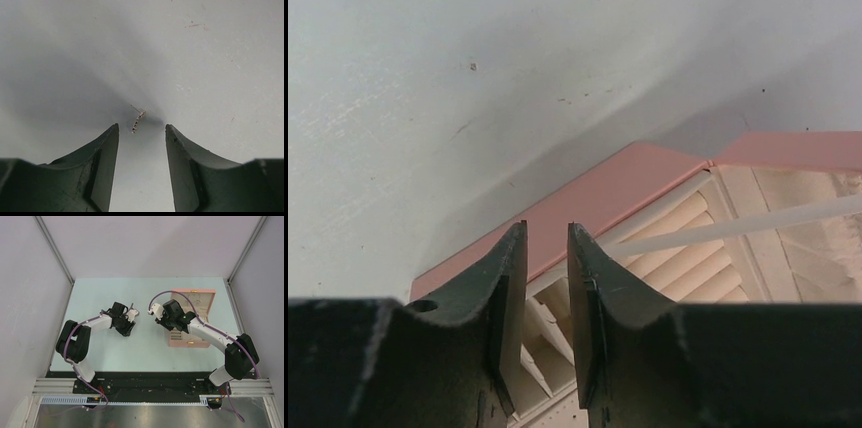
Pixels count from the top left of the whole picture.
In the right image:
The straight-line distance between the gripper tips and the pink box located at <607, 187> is 8 cm.
